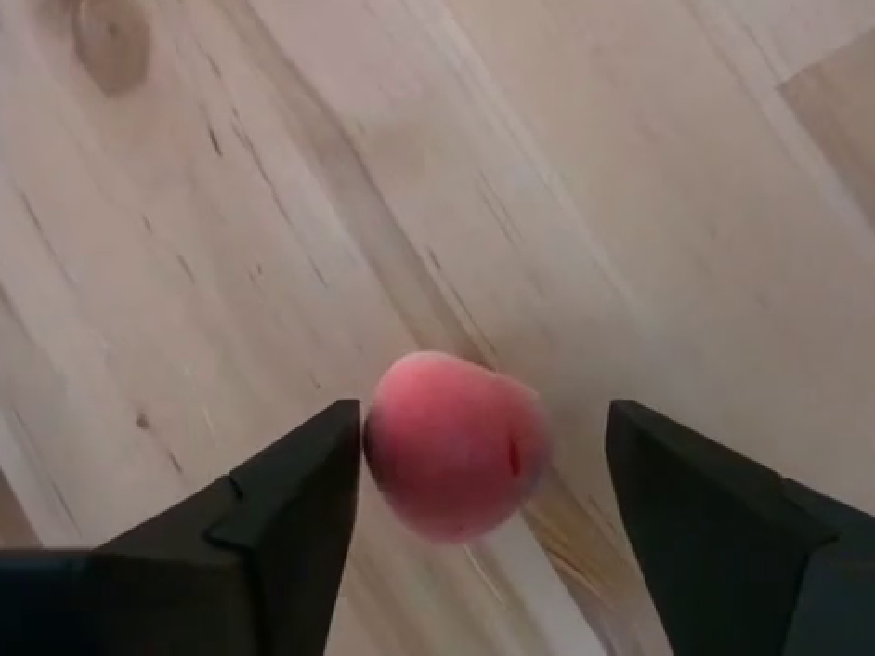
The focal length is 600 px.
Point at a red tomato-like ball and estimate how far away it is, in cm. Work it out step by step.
Position in the image: (456, 439)
Endpoints: (368, 419), (535, 483)
Apparent span = √((535 − 368)² + (483 − 419)²) = 179 px
Real span ≈ 3.1 cm
Depth = focal length × real span ÷ apparent span = 600 × 3.1 ÷ 179 = 10.4 cm
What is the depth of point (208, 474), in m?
0.126
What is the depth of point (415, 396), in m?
0.101
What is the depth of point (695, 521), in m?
0.077
